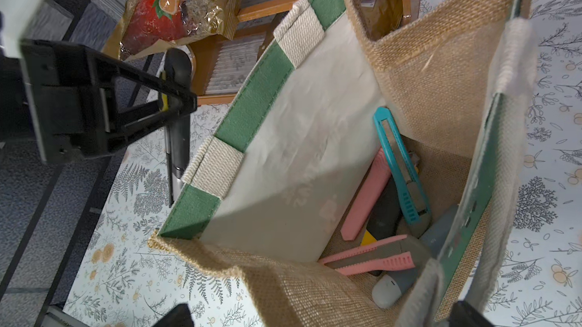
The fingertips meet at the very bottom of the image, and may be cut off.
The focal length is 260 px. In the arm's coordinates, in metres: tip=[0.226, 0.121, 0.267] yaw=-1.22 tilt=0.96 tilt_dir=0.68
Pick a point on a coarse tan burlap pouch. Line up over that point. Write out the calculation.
Coarse tan burlap pouch: at (326, 324)
Spot straight below the gripper: (411, 303)
Error right in the picture ≈ -0.025 m
Error up in the picture ≈ -0.008 m
Picture right, in the arm's axes = (cos(yaw), sin(yaw)) = (cos(-1.22), sin(-1.22)) = (0.344, -0.939)
Picture up, in the arm's axes = (-sin(yaw), cos(yaw)) = (0.939, 0.344)
Move = error right × picture right + error up × picture up = -0.025 × (0.344, -0.939) + (-0.008) × (0.939, 0.344) = (-0.016, 0.021) m
Target = tip + move = (0.226, 0.121) + (-0.016, 0.021) = (0.210, 0.142) m
Distance to move = √((-0.016)² + 0.021²) = 0.026 m
Lined up before the move (within 0.02 m)? 0.026 ≥ 0.02, so no
